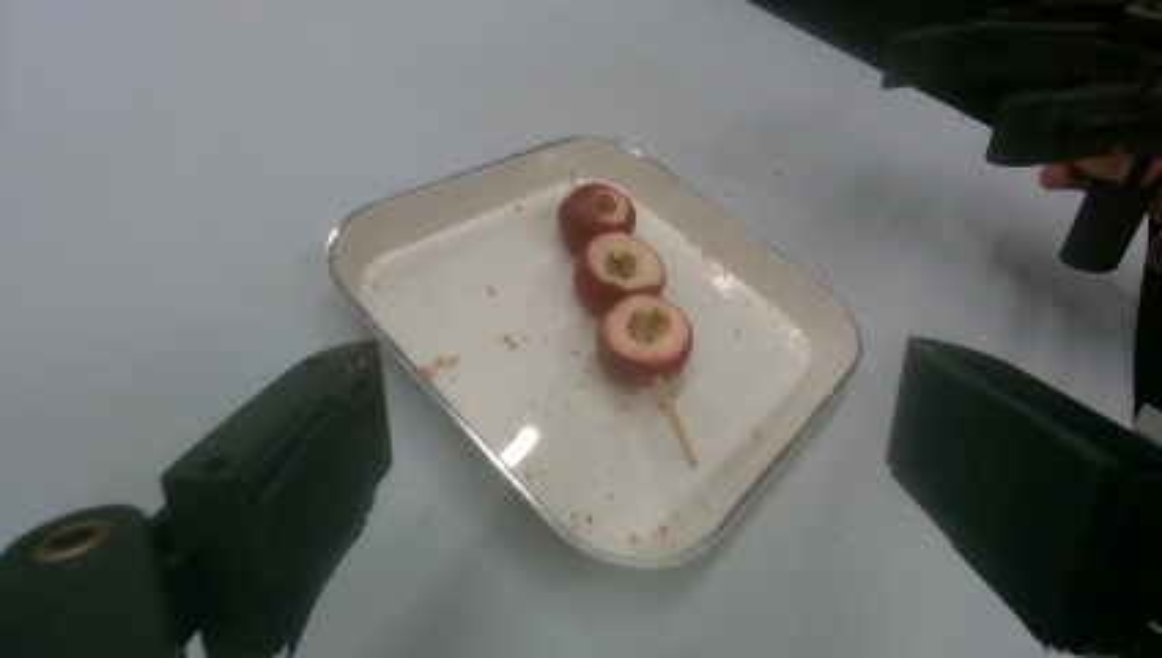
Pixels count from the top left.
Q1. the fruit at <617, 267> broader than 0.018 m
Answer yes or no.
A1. yes

